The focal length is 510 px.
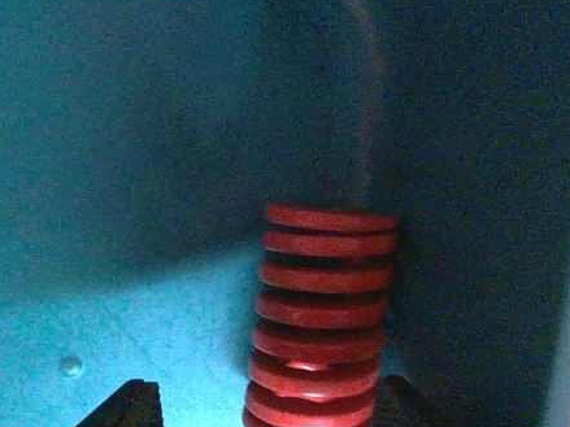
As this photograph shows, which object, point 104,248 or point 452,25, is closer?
point 452,25

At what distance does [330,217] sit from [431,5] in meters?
0.047

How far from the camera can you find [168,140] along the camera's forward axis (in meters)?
0.119

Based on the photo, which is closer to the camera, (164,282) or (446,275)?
(446,275)

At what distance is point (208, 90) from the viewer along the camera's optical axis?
0.119m

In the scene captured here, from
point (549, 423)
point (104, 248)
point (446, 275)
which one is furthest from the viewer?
point (104, 248)

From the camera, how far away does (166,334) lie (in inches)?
4.87

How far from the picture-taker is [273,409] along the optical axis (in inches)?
4.12

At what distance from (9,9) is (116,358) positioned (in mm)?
85

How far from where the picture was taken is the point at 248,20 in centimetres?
11.9

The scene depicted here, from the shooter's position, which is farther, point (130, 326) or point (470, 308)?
point (130, 326)

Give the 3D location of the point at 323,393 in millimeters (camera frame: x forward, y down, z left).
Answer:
(102, 37, -8)

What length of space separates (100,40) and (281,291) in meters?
0.070

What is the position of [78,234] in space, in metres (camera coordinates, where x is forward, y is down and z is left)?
(0.118, 0.005, 0.049)

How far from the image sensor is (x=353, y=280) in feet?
0.340

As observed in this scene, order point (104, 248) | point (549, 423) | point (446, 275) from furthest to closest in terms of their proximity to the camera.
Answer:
point (104, 248) > point (446, 275) > point (549, 423)

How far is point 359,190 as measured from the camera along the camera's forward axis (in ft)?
0.416

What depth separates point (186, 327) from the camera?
124 mm

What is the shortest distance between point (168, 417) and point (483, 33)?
0.366ft

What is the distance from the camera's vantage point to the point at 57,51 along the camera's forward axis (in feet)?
0.371

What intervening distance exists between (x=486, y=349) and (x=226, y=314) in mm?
63

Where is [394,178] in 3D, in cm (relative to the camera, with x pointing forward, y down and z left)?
(11.9, -0.8, -2.5)

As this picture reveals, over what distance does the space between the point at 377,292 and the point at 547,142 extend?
4.9cm
